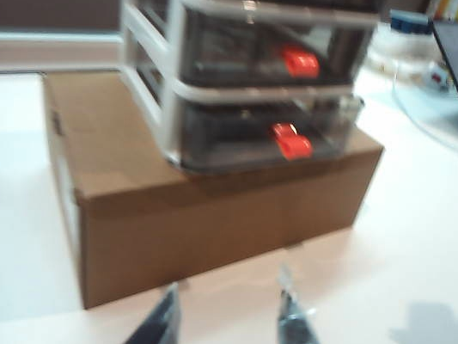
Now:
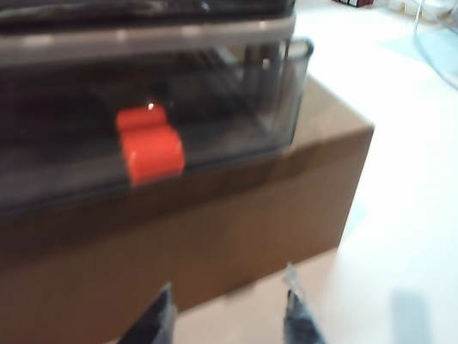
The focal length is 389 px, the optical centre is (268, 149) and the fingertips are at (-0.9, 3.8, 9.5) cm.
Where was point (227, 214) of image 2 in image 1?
[301, 190]
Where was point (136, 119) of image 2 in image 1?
[283, 131]
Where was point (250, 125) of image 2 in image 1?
[321, 141]
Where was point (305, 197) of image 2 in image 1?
[341, 187]
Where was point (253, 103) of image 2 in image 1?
[320, 129]
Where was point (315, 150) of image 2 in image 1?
[352, 158]
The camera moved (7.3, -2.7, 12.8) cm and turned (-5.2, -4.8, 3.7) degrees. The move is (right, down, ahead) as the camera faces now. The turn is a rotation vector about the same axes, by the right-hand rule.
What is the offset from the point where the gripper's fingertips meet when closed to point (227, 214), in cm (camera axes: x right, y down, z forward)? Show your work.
Match in image 1: (301, 190)
Lens distortion: small
Corrected for the turn = (301, 190) rotated by (5.2, 4.8, -3.7) degrees = (335, 152)
Shift in x = 335 - 227 = 108 px
Pixels from centre = 335 - 268 = 67 px
Depth = (focal length · move right - pixels from centre · move ahead) / shift = (389 · 7.3 - 67 · 12.8) / 108 = (2839.7 - 857.6) / 108 = 1982.1 / 108 = 18.4 cm
Right of the camera = (x - centre x) · depth / focal length = (227 - 268) · 18.4 / 389 = -1.9 cm
Down from the camera = (y - centre y) · depth / focal length = (214 - 149) · 18.4 / 389 = 3.1 cm
Offset = (right, down, depth) - fingertips = (-1.9, 3.1, 18.4) - (-0.9, 3.8, 9.5) = (-1.0, -0.7, 8.9) cm
If I closed now, would that point be between the fingertips? no
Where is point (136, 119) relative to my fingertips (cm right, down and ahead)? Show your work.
Match in image 1: (283, 131)
Lens distortion: small
Corrected for the turn = (283, 131) rotated by (5.2, 4.8, -3.7) degrees = (314, 93)
Shift in x = 314 - 136 = 178 px
Pixels from centre = 314 - 268 = 46 px
Depth = (focal length · move right - pixels from centre · move ahead) / shift = (389 · 7.3 - 46 · 12.8) / 178 = (2839.7 - 588.8) / 178 = 2250.9 / 178 = 12.6 cm
Right of the camera = (x - centre x) · depth / focal length = (136 - 268) · 12.6 / 389 = -4.3 cm
Down from the camera = (y - centre y) · depth / focal length = (119 - 149) · 12.6 / 389 = -1.0 cm
Offset = (right, down, depth) - fingertips = (-4.3, -1.0, 12.6) - (-0.9, 3.8, 9.5) = (-3.4, -4.8, 3.1) cm
If I closed now, would that point be between the fingertips? no
